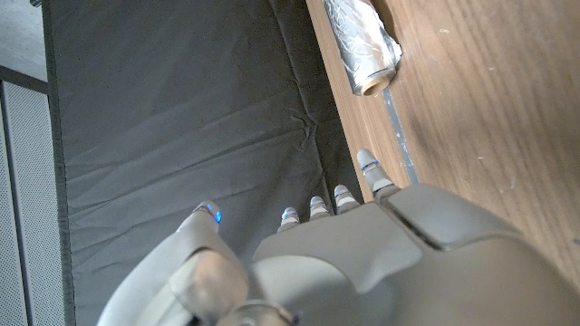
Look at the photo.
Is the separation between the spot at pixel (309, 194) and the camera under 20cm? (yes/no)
No.

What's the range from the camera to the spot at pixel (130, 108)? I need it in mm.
Roughly 593mm from the viewpoint.

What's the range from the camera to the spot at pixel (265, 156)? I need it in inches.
Depth: 20.8in.

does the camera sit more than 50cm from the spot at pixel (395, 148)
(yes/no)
No.

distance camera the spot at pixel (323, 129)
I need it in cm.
52.9cm or so.

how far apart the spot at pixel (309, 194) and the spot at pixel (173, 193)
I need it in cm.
Around 36.6cm.

